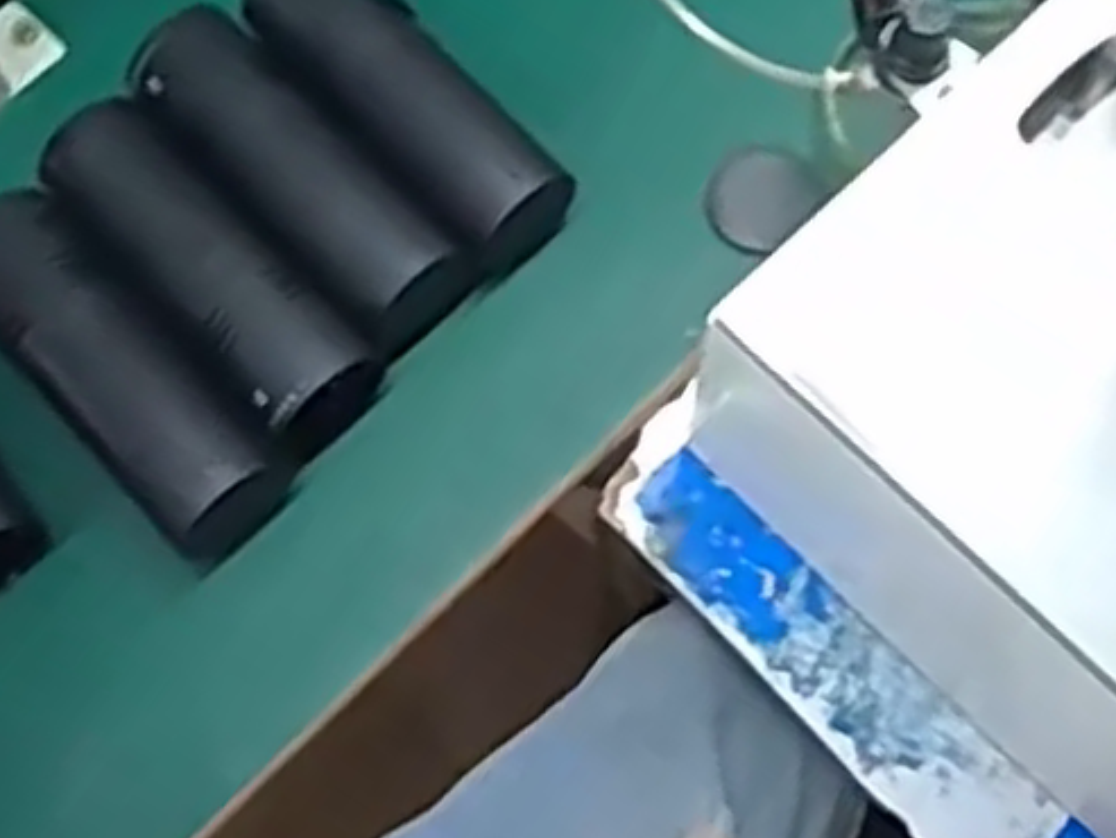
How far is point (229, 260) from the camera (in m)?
0.586
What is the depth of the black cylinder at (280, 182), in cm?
62.6
